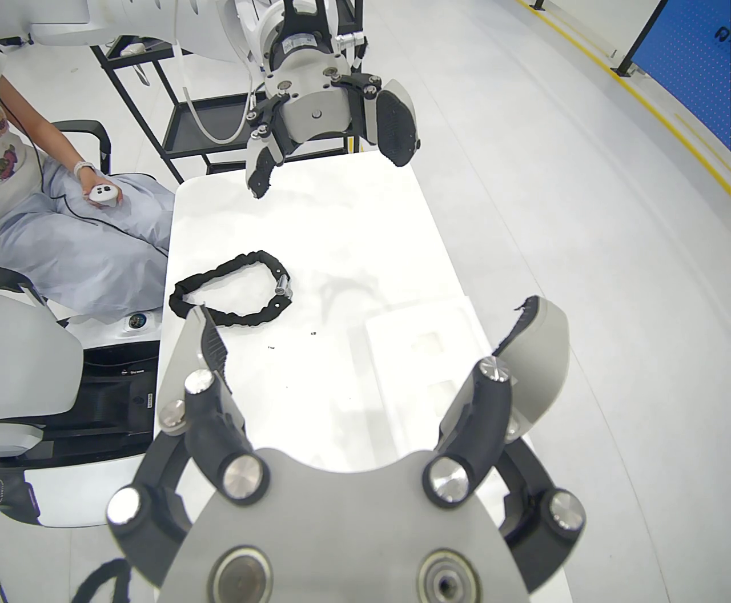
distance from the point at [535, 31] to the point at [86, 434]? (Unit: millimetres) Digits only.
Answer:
4125
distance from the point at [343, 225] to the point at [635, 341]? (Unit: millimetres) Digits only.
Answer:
1384
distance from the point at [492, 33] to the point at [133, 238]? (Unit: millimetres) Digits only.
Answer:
3234
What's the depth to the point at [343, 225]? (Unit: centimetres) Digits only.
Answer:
62.0
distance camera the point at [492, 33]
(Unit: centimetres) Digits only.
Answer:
226.2
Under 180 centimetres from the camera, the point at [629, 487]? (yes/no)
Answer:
Yes
